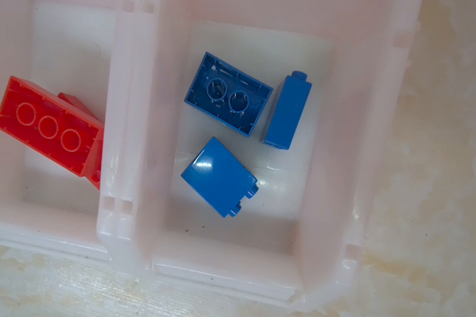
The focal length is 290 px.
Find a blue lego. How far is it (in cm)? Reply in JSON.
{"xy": [226, 92], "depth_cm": 19.0}
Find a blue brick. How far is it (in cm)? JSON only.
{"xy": [293, 91], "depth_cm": 17.2}
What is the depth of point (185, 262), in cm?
18.5
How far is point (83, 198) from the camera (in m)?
0.233
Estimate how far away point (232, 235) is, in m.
0.222
